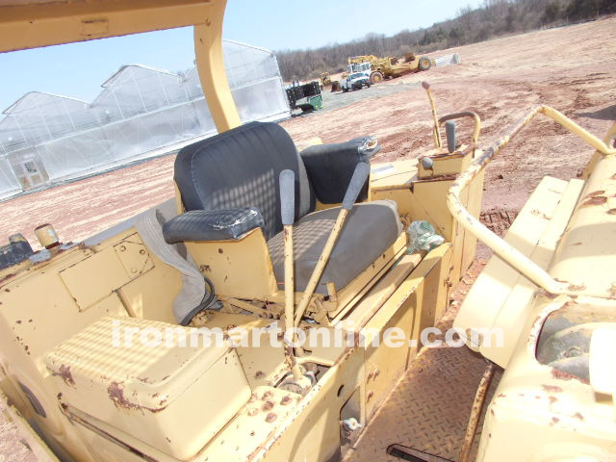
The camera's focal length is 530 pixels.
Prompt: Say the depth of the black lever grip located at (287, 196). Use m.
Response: 1.604 meters

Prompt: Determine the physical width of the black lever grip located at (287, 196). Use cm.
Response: 4.4 centimeters

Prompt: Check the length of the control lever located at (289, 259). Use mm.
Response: 631 millimeters

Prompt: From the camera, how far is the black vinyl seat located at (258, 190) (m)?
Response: 2.097 meters

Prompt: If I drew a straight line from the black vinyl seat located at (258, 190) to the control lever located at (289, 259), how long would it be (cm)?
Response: 61.6 centimeters

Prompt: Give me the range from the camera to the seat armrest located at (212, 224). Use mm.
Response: 1616 millimeters

